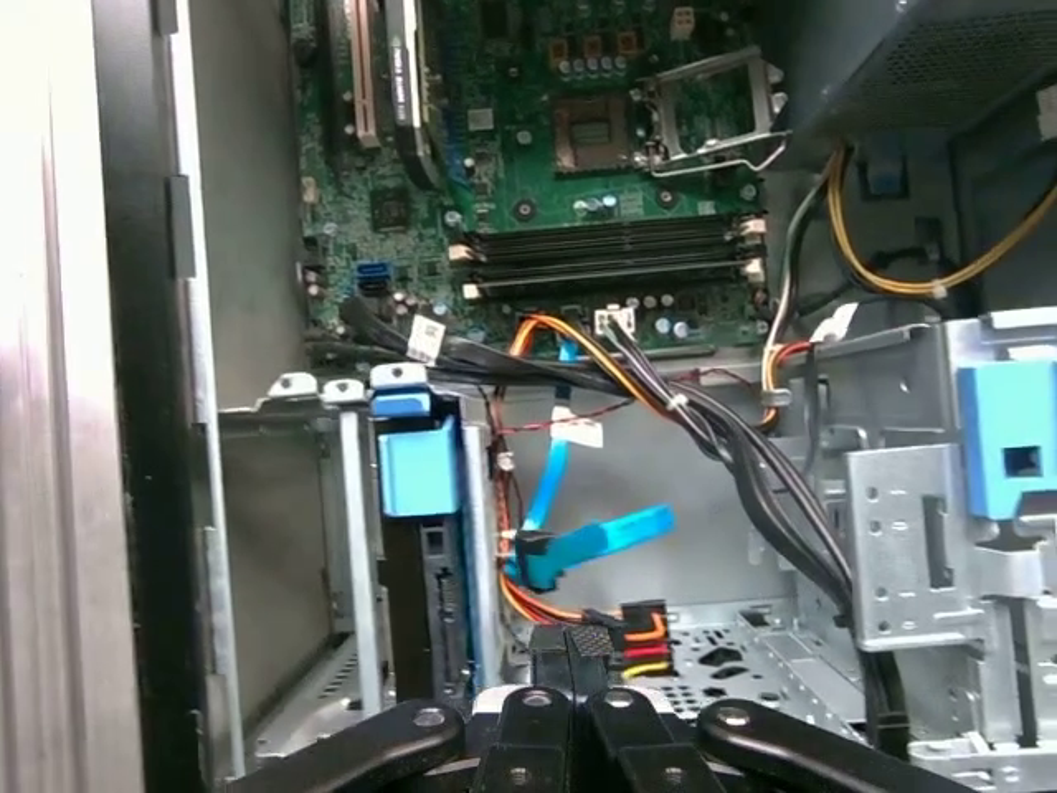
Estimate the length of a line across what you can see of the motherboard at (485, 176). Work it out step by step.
Physical size ~ 24.4 cm
Edges: (303, 176), (757, 176)
Size in pixels = 757 - 303 = 454 px
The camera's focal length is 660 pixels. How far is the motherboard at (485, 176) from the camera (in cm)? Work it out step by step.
Distance = focal length * physical size / size in pixels = 660 * 24.4 / 454 = 35.5 cm
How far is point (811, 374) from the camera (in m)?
0.279
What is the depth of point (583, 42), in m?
0.346
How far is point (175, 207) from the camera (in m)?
0.200
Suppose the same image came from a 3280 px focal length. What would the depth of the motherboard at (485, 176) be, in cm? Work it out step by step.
Distance = focal length * physical size / size in pixels = 3280 * 24.4 / 454 = 176.3 cm
